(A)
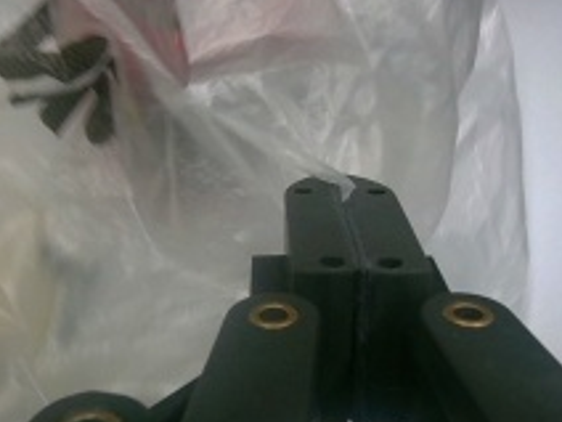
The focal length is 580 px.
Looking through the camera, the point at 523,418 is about 2.2 inches away.
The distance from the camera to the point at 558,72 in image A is 9.6 inches.
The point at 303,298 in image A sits 3.3 inches from the camera.
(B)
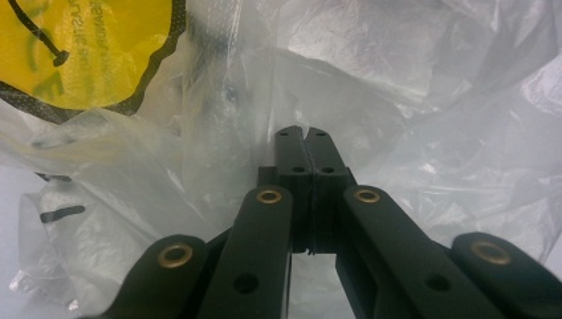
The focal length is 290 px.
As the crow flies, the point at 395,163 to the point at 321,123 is 1.8 inches.
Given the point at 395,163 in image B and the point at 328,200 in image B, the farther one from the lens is the point at 395,163 in image B.
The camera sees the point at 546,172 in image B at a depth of 6.2 inches.
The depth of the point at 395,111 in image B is 6.0 inches.
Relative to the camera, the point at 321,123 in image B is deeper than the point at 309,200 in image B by 2.5 inches.
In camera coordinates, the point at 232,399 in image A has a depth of 2.4 inches.
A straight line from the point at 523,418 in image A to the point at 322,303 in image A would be 1.3 inches long.
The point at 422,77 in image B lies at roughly 6.3 inches from the camera.
